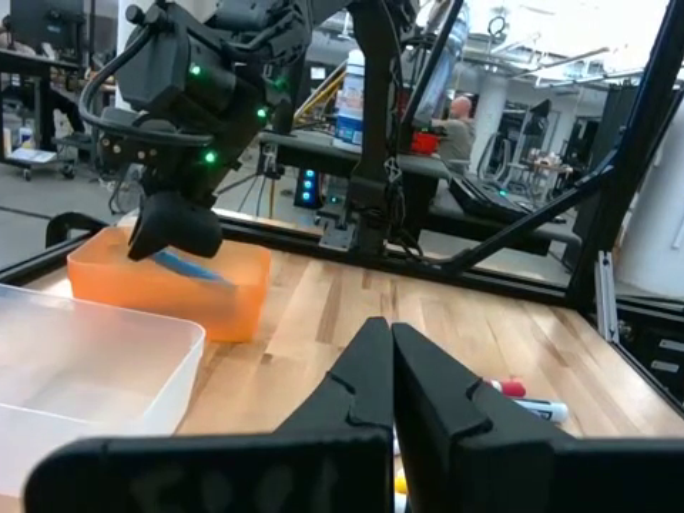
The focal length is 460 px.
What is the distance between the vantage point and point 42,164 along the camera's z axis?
313.3 centimetres

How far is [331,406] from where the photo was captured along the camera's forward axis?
0.065 m

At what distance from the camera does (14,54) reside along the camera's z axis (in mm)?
3036

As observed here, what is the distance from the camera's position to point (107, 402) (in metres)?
0.309

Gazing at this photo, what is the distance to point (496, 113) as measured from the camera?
3772 millimetres

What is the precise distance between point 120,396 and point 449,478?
0.316 meters

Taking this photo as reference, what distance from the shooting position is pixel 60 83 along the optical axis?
126.91 inches

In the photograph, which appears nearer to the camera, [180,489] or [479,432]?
[180,489]

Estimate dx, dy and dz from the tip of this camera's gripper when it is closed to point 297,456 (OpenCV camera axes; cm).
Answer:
(-1.6, -0.5, -7.3)

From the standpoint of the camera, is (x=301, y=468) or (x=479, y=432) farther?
(x=479, y=432)

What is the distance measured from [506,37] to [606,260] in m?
3.651

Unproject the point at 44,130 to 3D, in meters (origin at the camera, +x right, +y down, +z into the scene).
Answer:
(-2.107, -0.895, 3.304)

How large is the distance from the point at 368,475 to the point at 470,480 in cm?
2.5

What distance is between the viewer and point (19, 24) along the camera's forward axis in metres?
3.067

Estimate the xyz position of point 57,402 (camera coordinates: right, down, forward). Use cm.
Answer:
(-18.6, 9.6, 30.3)

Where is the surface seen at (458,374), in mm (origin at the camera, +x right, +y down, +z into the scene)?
(20, 20, 77)

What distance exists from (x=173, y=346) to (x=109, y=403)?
5.8 centimetres

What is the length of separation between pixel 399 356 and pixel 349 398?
0.021 m

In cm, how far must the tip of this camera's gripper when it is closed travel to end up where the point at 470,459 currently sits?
5.4

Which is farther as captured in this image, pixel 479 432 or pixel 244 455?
pixel 479 432

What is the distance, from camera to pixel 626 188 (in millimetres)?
642

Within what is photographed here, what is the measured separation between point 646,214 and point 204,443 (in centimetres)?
380.5

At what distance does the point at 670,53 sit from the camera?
58.8cm
